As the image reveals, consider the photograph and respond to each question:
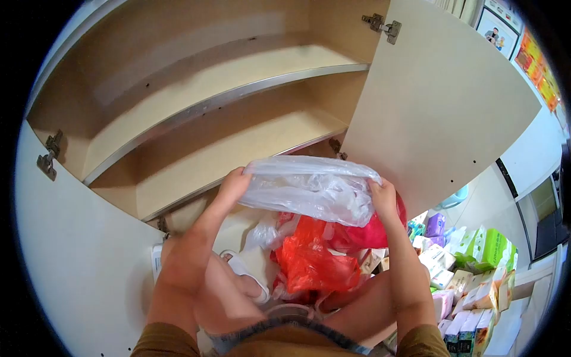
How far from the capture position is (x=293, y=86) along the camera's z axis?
0.635 metres

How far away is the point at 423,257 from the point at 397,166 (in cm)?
34.2

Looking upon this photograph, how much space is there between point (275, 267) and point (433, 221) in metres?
0.788

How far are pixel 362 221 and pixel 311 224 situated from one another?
0.232 m

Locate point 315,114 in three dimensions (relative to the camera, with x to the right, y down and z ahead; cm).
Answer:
(6.8, -24.9, 60.4)

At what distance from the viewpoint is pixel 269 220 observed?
730mm

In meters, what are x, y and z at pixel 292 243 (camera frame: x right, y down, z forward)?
(-0.009, 0.187, 0.574)

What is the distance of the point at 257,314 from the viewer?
1.221ft

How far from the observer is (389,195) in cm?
37.9

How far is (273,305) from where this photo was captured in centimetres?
57.2

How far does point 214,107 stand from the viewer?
0.598 metres

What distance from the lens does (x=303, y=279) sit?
1.704ft

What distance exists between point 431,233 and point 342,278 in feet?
1.693

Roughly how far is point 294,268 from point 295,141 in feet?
1.296

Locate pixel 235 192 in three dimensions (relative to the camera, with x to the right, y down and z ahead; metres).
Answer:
(-0.125, 0.015, 0.368)

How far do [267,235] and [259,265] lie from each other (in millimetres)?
133

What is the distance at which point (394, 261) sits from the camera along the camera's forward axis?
0.330m

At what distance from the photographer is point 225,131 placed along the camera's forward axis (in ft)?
2.094
